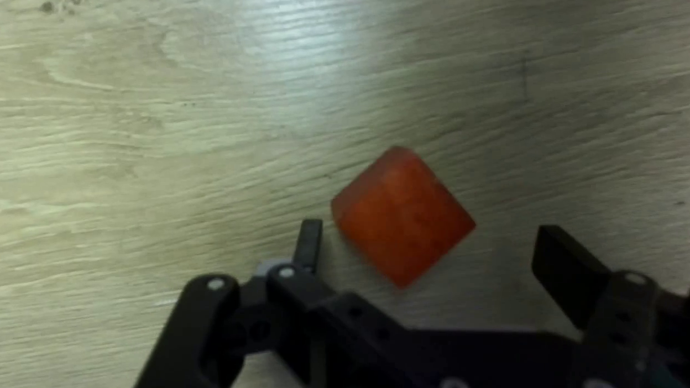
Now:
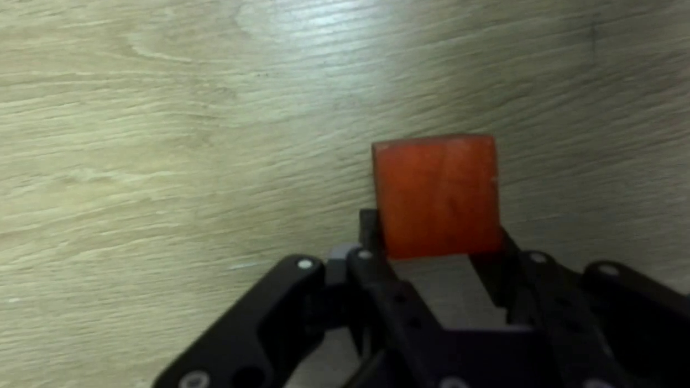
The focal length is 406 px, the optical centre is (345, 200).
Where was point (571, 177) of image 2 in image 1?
[506, 211]
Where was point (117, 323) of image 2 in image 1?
[34, 363]
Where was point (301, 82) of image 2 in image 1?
[230, 112]
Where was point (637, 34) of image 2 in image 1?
[567, 71]
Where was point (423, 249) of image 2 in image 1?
moved
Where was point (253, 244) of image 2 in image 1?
[181, 279]
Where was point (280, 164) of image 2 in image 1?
[209, 196]
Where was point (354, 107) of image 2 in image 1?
[286, 139]
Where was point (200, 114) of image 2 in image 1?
[123, 144]
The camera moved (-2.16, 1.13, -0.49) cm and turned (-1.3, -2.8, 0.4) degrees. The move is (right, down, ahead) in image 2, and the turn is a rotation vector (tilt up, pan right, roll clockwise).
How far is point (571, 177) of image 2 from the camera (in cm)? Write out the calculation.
Same point in image 1: (506, 211)
Lens distortion: small
Without the rotation = (506, 211) rotated by (1.3, 2.8, -0.4) degrees = (529, 201)
Disparity in x = 529 - 571 = -42 px
Pixels from centre = 529 - 345 = 184 px
Depth = (focal length · move right - pixels from centre · move ahead) / disparity = (406 · (-2.16) - 184 · (-0.49)) / (-42) = (-876.96 - (-90.16)) / (-42) = -786.8 / (-42) = 18.7 cm
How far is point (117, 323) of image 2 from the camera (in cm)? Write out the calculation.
Same point in image 1: (34, 363)
Lens distortion: small
Without the rotation = (34, 363) rotated by (1.3, 2.8, -0.4) degrees = (68, 349)
Disparity in x = 68 - 117 = -49 px
Pixels from centre = 68 - 345 = -277 px
Depth = (focal length · move right - pixels from centre · move ahead) / disparity = (406 · (-2.16) - (-277) · (-0.49)) / (-49) = (-876.96 - 135.73) / (-49) = -1012.69 / (-49) = 20.7 cm
